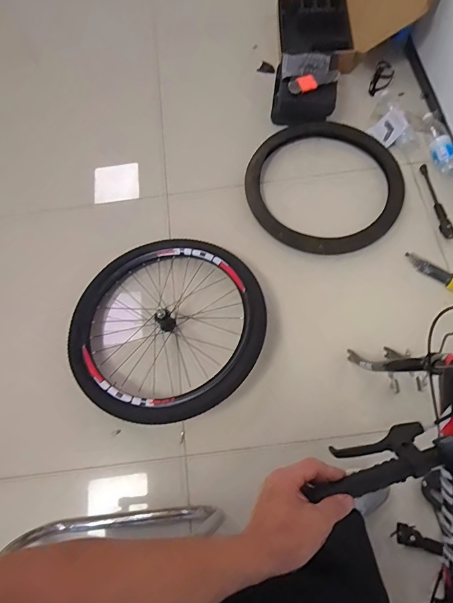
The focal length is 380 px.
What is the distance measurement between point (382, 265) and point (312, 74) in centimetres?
65.3

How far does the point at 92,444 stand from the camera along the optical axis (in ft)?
3.21

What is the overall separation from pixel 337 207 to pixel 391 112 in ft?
1.30

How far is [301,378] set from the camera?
102.2 cm

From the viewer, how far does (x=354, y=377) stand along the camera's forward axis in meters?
1.01

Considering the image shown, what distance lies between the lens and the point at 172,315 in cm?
105.4

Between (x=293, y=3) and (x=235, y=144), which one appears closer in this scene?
(x=235, y=144)

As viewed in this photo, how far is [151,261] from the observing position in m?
1.17

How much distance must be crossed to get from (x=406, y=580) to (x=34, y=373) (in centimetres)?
98.4

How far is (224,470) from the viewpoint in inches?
38.36

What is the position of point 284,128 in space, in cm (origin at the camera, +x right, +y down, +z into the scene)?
(19.4, -58.3, 128.3)

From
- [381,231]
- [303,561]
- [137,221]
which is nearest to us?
[303,561]

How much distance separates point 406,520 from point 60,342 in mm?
940

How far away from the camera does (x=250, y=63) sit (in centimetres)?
141.6

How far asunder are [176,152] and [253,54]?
1.896 ft

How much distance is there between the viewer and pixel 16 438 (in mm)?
930

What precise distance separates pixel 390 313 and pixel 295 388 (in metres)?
0.33

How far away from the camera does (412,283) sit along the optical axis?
1.08 meters

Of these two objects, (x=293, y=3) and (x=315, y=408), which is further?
(x=293, y=3)

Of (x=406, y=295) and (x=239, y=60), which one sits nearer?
(x=406, y=295)

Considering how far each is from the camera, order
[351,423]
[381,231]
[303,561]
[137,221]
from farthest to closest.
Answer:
[137,221]
[381,231]
[351,423]
[303,561]

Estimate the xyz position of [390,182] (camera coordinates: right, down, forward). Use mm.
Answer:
(513, -373, 1193)

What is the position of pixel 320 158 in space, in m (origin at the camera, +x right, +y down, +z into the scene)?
(0.308, -0.470, 1.245)
